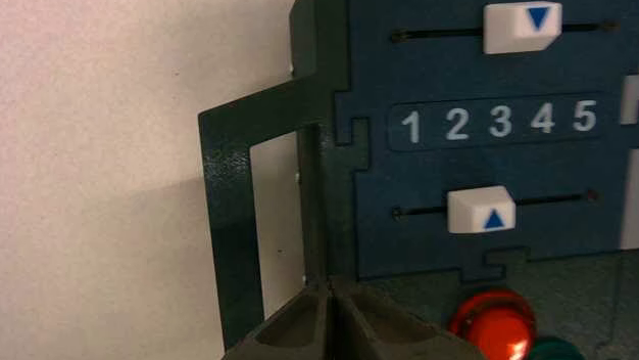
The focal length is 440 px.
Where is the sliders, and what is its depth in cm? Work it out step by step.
Position in the image: (480, 211)
Opposite edges: (447, 213), (516, 206)
Apparent size = √((516 - 447)² + (213 - 206)²) = 69 px
Real size ≈ 2.1 cm
Distance from the camera = focal length · real size / apparent size = 440 · 2.1 / 69 = 13.4 cm
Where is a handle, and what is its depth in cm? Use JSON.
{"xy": [237, 226], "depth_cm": 14.4}
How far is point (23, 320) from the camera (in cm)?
23.0
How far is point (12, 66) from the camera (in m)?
0.201
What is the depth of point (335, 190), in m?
0.144
